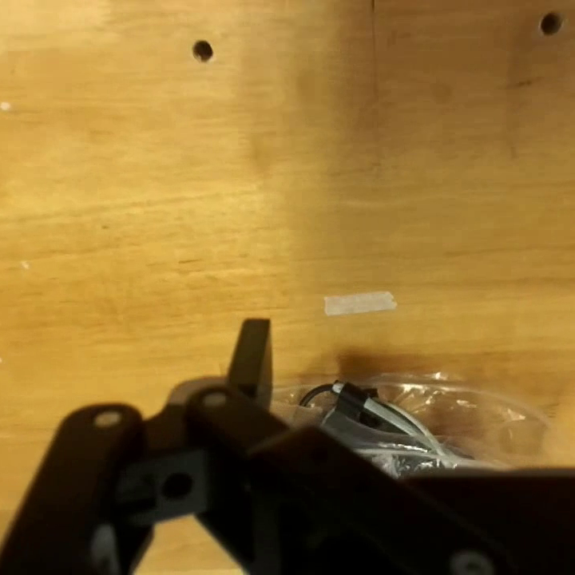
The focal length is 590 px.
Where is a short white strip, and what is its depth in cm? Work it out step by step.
Position in the image: (360, 303)
Edge pixels: (323, 307), (395, 300)
Size in the image = sqrt((395 - 323)^2 + (307 - 300)^2) = 72 px
True size ≈ 4.1 cm
Distance = focal length * true size / size in the image = 590 * 4.1 / 72 = 33.6 cm
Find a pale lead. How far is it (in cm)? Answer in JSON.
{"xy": [411, 423], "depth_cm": 33.3}
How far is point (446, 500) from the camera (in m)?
0.09
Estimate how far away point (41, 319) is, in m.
0.34
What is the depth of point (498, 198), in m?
0.30
